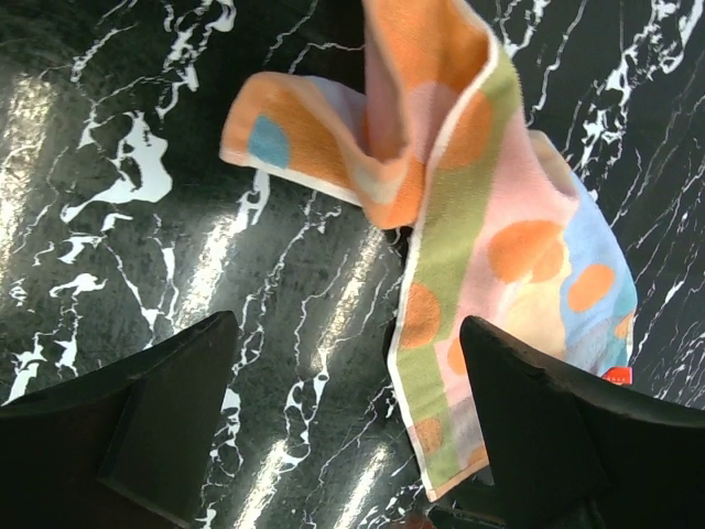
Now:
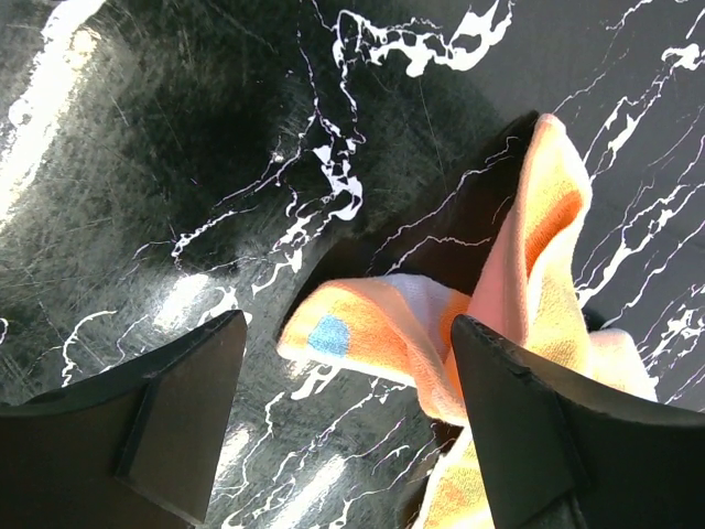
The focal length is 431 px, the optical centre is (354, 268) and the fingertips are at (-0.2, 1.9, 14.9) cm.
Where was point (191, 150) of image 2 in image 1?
out of view
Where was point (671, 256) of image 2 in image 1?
[561, 49]
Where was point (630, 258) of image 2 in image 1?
[519, 55]
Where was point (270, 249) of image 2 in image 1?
[162, 68]
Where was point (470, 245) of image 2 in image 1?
[353, 50]
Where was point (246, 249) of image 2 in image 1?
[140, 69]
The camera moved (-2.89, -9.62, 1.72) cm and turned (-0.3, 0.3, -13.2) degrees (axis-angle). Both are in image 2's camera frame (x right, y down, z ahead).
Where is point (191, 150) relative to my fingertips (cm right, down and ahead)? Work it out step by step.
In image 1: out of view, so can't triangulate
Depth by eye ≈ 13.9 cm
Right of the camera = (x - centre x) × depth / focal length = (191 - 354) × 13.9 / 431 = -5.3 cm
Down from the camera = (y - centre y) × depth / focal length = (150 - 268) × 13.9 / 431 = -3.8 cm
Offset = (right, down, depth) - fingertips = (-5.3, -3.8, 13.9) - (-0.2, 1.9, 14.9) = (-5.1, -5.7, -1.0) cm
Between the fingers? no
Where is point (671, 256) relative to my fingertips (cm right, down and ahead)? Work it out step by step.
In image 1: (561, 49)
Lens distortion: small
Without the rotation = (561, 49) rotated by (0.3, -0.3, 13.2) degrees = (603, 100)
Disparity in y = 100 - 256 = -156 px
Pixels from centre = 100 - 268 = -168 px
Depth = (focal length × move down - pixels from centre × move ahead) / disparity = (431 × (-9.62) - (-168) × 1.72) / (-156) = (-4146.22 - (-288.96)) / (-156) = -3857.26 / (-156) = 24.7 cm
Right of the camera ≈ 18.5 cm
Down from the camera ≈ -0.7 cm
Offset = (right, down, depth) - fingertips = (18.5, -0.7, 24.7) - (-0.2, 1.9, 14.9) = (18.7, -2.6, 9.8) cm
Between the fingers? no
